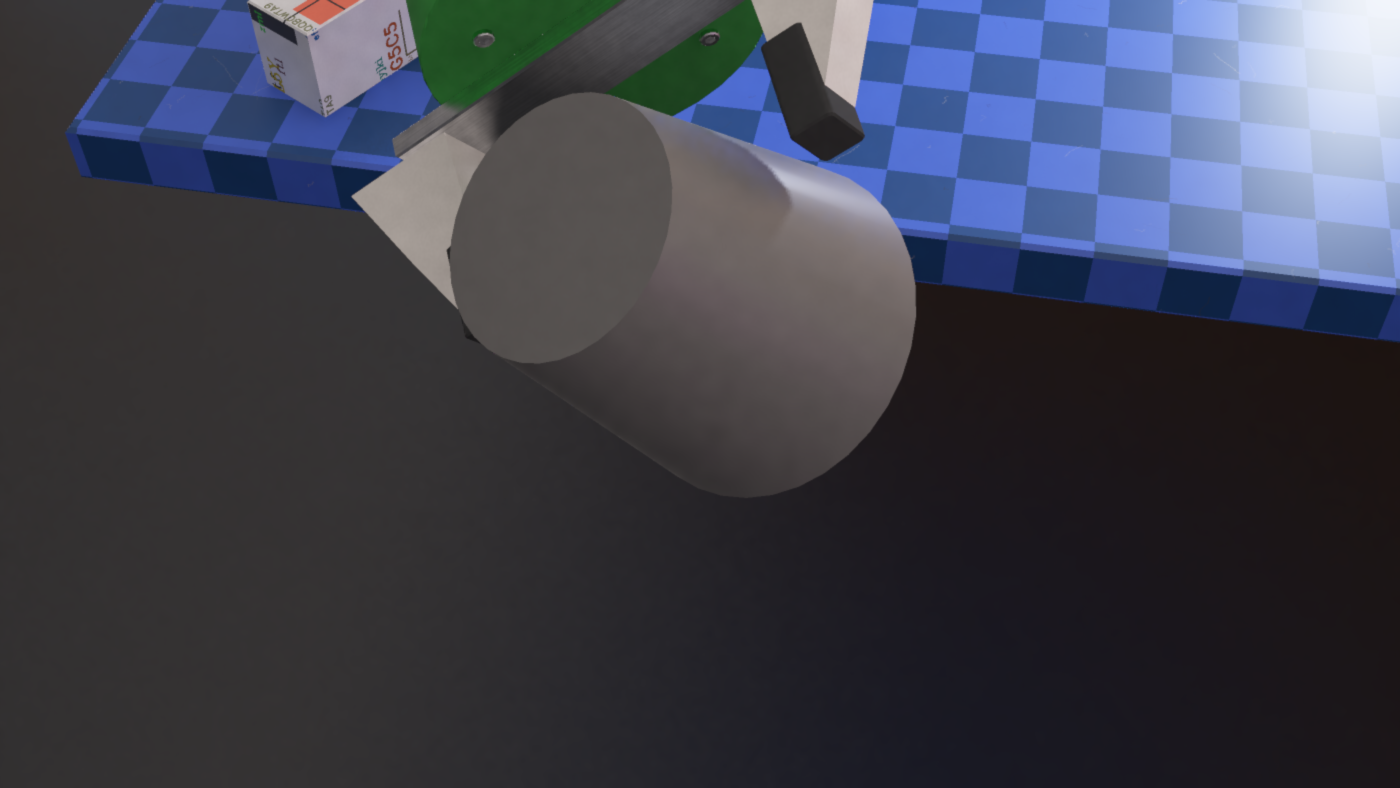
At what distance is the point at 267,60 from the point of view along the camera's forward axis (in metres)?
0.772

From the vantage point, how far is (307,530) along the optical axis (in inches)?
67.89

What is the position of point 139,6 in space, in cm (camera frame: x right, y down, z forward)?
(-76.2, -52.7, 232.6)

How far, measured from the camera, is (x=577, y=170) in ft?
1.115

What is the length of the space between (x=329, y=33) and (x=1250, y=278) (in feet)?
1.325

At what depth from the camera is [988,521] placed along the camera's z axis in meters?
1.721

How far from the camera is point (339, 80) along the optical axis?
764 mm

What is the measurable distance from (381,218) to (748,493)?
113 millimetres

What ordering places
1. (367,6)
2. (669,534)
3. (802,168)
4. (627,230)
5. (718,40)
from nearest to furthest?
(627,230)
(802,168)
(718,40)
(367,6)
(669,534)

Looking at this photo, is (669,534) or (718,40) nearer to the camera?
(718,40)

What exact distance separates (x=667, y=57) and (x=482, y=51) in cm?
4.6

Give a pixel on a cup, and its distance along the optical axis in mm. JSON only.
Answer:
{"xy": [686, 290], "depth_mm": 329}

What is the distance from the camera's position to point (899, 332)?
37.4cm

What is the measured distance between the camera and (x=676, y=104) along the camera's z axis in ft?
1.415

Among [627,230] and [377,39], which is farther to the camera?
[377,39]

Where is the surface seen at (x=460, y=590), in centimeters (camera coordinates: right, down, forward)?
(-23.4, 19.2, 167.3)

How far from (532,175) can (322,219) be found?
1746mm

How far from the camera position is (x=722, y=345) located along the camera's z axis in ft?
1.118
